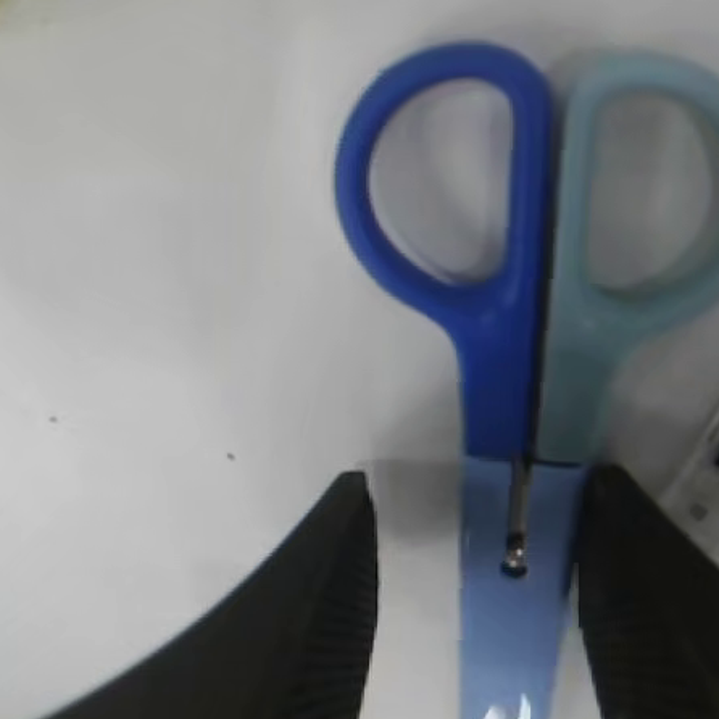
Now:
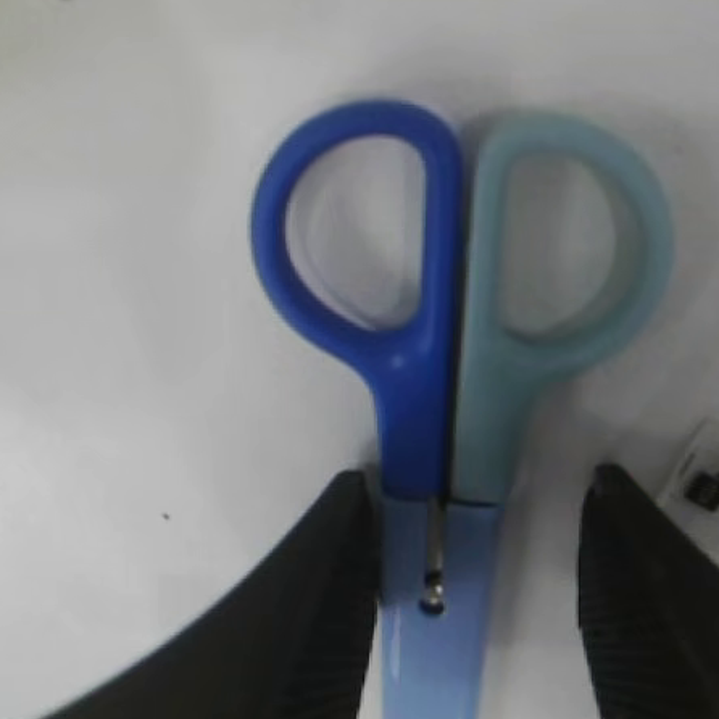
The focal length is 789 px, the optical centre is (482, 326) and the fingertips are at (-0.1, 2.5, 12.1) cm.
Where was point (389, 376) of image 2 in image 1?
[471, 332]
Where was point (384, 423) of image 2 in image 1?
[466, 380]
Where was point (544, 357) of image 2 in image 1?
[633, 312]
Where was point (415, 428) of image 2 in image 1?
[498, 385]
